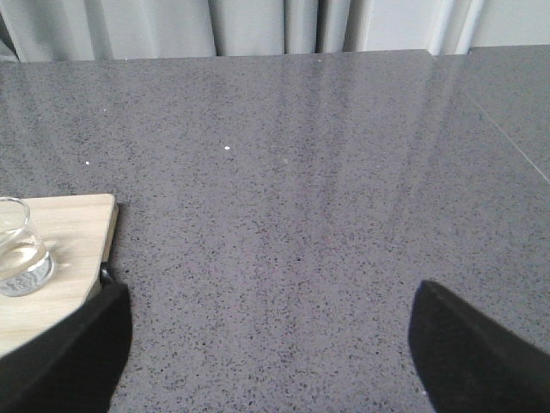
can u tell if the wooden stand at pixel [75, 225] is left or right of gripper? Left
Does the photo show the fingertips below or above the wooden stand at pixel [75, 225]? Below
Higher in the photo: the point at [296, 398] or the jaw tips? The jaw tips
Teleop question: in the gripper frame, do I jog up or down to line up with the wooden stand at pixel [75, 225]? Down
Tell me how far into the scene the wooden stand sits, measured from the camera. 369 millimeters
